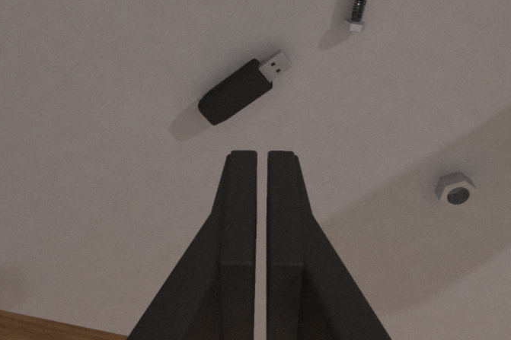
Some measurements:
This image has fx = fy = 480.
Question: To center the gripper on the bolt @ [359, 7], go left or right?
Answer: right

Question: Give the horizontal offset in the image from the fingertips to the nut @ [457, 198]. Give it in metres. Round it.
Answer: right: 0.10

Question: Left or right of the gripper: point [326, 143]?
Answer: right

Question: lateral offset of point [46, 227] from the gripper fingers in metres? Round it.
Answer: left: 0.12

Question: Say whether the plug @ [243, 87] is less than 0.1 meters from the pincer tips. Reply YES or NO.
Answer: YES

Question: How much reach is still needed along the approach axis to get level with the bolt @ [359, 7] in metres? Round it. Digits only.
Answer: 0.09

